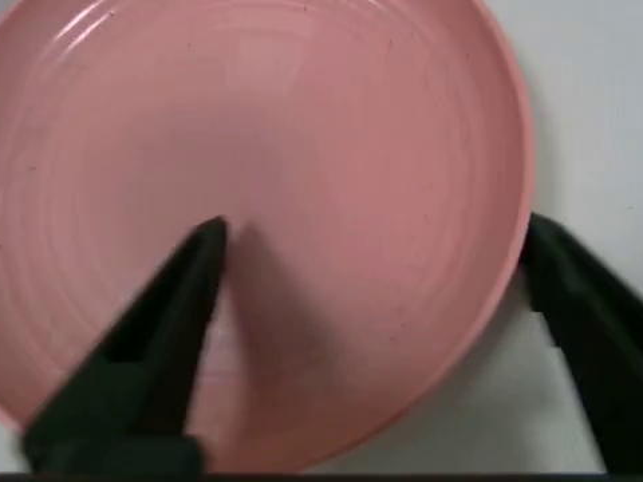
Range to point (312, 30)? 0.135m
Is point (161, 374) less than 0.034m away from where the picture was taken? (Y/N) N
What distance is point (559, 280) from the camera at? 0.093m
If you measured straight from point (68, 339) to point (139, 426) with a ruler, what would you get? 0.076m
How far is point (265, 83) beyond point (139, 426) as seen from the camera? 0.068m
Need depth of point (68, 339) from the camera. 0.129m
